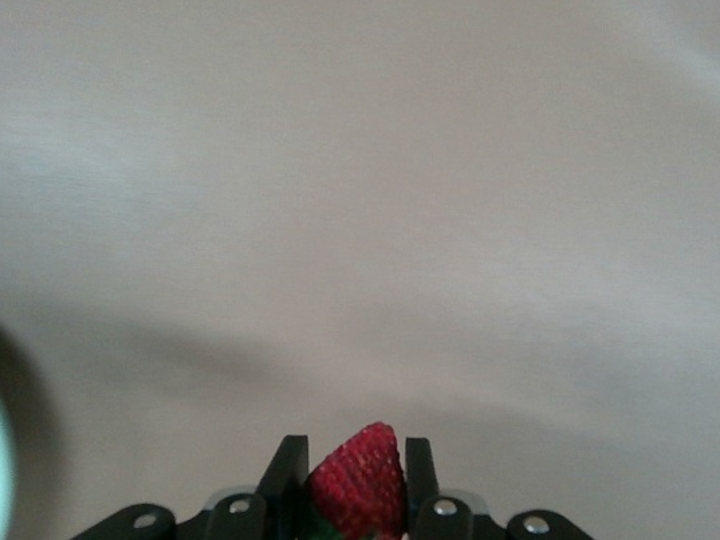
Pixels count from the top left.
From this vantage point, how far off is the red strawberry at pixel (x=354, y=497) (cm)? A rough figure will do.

12 cm.

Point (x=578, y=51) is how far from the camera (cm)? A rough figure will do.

27 cm.

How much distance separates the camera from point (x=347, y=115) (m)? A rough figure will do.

0.27 m.

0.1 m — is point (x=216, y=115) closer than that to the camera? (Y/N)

N.

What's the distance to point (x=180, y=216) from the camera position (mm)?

266 mm.

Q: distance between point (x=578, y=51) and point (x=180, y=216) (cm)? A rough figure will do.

22 cm.

